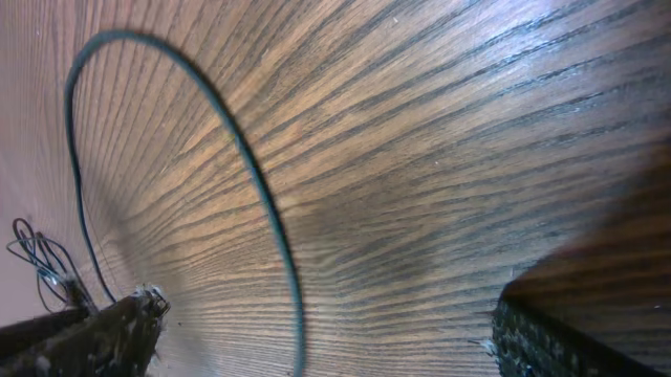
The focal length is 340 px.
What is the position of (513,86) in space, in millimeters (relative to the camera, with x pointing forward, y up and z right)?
(74, 22, 40)

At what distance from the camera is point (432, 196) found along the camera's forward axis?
9.6 cm

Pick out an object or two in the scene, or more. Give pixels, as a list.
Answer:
- thin black cable [263, 194]

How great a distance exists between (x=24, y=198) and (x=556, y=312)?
0.711 metres

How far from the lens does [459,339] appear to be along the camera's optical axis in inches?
4.31

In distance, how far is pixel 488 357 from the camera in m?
0.105

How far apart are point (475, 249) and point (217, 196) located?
12.3cm

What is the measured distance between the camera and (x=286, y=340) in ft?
0.595

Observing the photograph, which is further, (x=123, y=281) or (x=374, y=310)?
(x=123, y=281)

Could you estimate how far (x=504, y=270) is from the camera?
91mm

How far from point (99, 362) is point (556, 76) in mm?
110

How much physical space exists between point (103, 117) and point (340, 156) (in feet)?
0.626

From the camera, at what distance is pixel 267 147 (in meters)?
0.132

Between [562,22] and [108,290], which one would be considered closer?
[562,22]

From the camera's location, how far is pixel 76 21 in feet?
0.632

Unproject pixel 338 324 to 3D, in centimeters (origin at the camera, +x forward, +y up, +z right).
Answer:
(14.7, -6.0, 0.2)

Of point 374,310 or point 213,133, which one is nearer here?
point 374,310

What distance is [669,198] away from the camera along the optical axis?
2.57 inches
